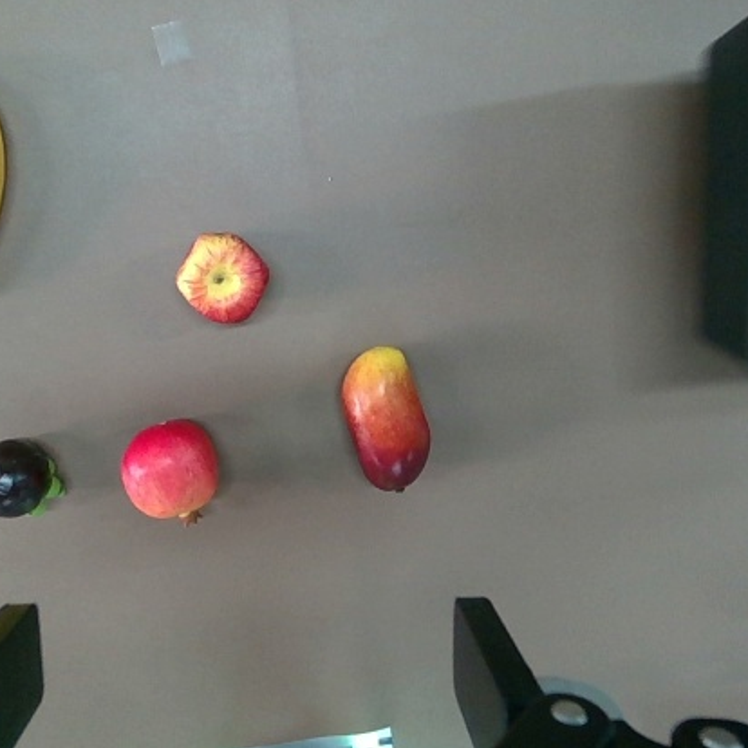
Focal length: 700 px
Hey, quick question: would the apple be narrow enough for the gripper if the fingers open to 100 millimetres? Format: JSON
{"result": true}
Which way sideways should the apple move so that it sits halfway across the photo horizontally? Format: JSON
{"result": "right"}
